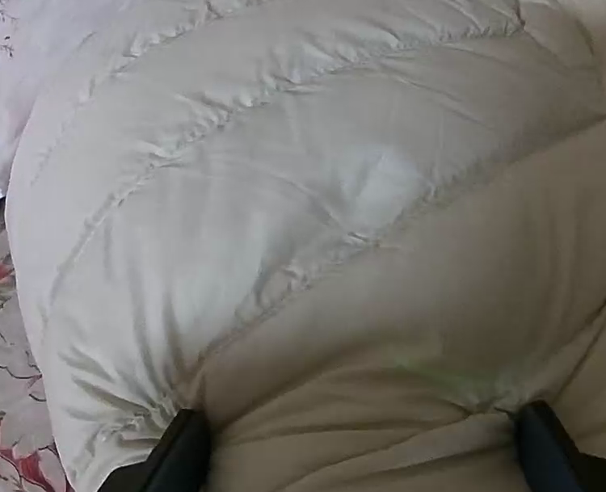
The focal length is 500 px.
How far is point (505, 319) from me, looking through this camera? Report lengths in mm.
110 mm
Can you tell how far point (166, 365) is from the camera? Report lengths in mm.
118 mm
What's the range from the camera to point (230, 414)? Report lengths in mm.
110 mm
